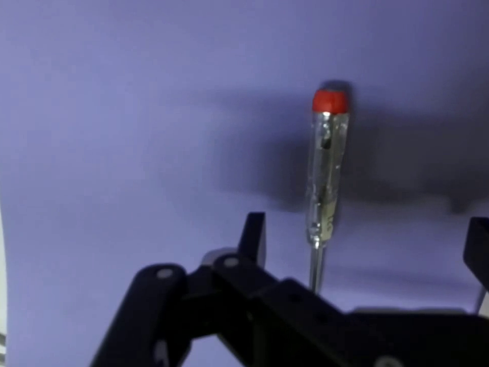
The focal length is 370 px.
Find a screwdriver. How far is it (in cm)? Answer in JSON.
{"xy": [328, 167], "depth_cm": 16.8}
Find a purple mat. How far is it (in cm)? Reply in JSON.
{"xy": [123, 128], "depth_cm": 17.5}
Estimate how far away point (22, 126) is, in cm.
17.4
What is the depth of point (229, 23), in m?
0.16
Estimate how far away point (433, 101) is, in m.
0.17
